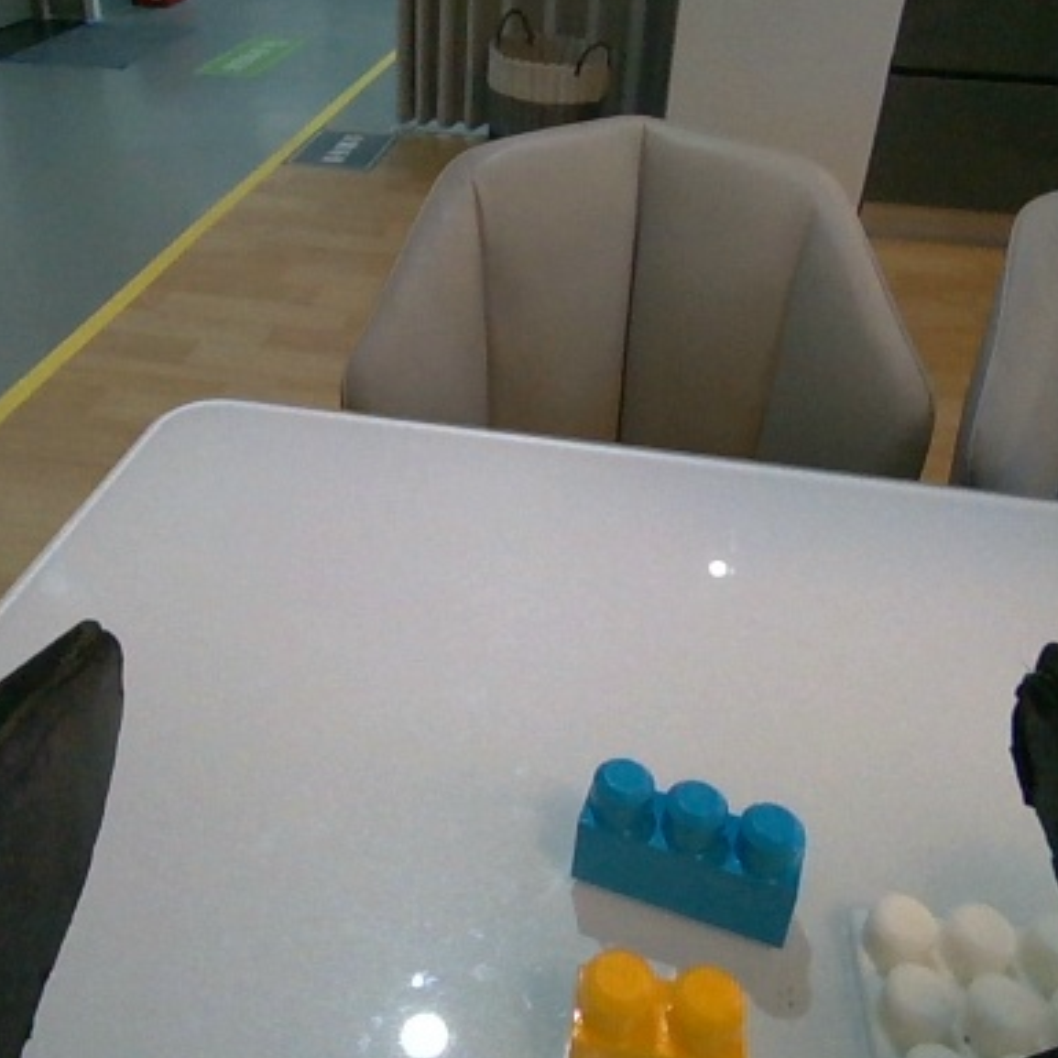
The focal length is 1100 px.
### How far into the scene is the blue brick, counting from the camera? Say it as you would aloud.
forty-five centimetres

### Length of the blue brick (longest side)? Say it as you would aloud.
nine centimetres

